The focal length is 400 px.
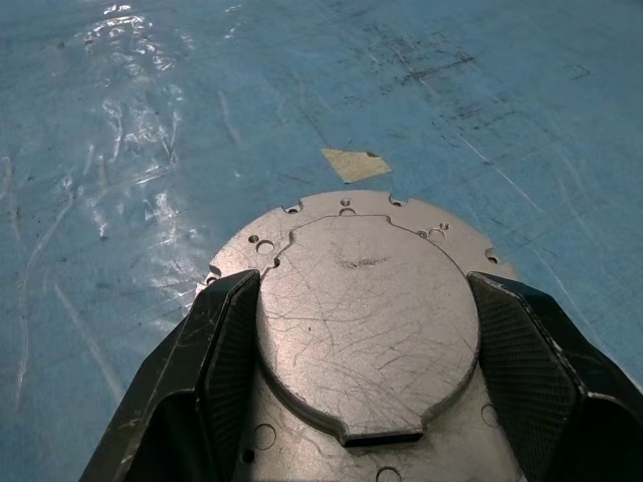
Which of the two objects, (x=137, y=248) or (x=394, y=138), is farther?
(x=394, y=138)

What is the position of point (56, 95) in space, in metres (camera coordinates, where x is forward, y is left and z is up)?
(0.225, 0.149, 0.085)

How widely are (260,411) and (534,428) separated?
0.176 ft

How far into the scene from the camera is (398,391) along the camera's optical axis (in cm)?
8.1

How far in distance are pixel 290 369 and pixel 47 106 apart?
223 millimetres

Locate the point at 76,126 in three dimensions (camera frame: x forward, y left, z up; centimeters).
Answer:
(20.9, 12.8, 6.3)

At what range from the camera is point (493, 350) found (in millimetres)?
87

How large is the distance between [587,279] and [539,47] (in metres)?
0.17

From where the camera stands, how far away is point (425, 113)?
0.21 meters

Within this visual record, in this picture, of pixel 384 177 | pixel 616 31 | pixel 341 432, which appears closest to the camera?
pixel 341 432

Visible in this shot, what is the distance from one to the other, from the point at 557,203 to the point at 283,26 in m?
0.21

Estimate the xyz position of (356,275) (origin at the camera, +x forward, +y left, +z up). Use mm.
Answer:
(99, -10, -8)

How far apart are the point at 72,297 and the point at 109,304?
0.01 metres

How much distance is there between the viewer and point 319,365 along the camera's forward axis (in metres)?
0.08

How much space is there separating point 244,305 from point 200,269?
2.91 inches

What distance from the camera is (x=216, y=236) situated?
0.17 metres

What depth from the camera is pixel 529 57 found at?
242mm

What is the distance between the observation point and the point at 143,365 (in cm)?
6.8

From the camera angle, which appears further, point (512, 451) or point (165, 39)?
point (165, 39)

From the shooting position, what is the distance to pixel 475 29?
0.26 meters

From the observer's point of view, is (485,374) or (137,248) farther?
(137,248)

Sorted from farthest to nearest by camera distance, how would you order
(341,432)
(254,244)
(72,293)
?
(72,293) → (254,244) → (341,432)

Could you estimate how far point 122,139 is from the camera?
0.20 metres
